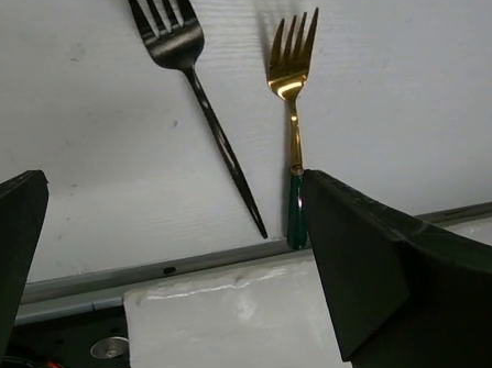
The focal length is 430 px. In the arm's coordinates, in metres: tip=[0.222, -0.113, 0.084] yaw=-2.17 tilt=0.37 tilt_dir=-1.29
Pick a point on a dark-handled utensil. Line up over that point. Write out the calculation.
Dark-handled utensil: pixel (174, 48)
Where the gripper would land: (139, 83)
Error right in the image ≈ 0.016 m
Error up in the image ≈ 0.018 m
Image right, in the arm's axes = (cos(yaw), sin(yaw)) = (cos(-2.17), sin(-2.17)) = (-0.564, -0.826)
Image up, in the arm's axes = (-sin(yaw), cos(yaw)) = (0.826, -0.564)
Move = error right × image right + error up × image up = 0.016 × (-0.564, -0.826) + 0.018 × (0.826, -0.564) = (0.006, -0.023) m
Target = tip + move = (0.222, -0.113) + (0.006, -0.023) = (0.228, -0.136) m
Distance to move = √(0.006² + (-0.023)²) = 0.024 m
Already lined up (within 0.02 m)? 0.024 ≥ 0.02, so no
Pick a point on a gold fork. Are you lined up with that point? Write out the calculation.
Gold fork: pixel (288, 65)
Where the gripper would land: (139, 83)
Error right in the image ≈ 0.077 m
Error up in the image ≈ 0.001 m
Image right, in the arm's axes = (cos(yaw), sin(yaw)) = (cos(-2.17), sin(-2.17)) = (-0.564, -0.826)
Image up, in the arm's axes = (-sin(yaw), cos(yaw)) = (0.826, -0.564)
Move = error right × image right + error up × image up = 0.077 × (-0.564, -0.826) + 0.001 × (0.826, -0.564) = (-0.043, -0.064) m
Target = tip + move = (0.222, -0.113) + (-0.043, -0.064) = (0.179, -0.177) m
Distance to move = √((-0.043)² + (-0.064)²) = 0.077 m
Lined up (within 0.02 m)? 0.077 ≥ 0.02, so no
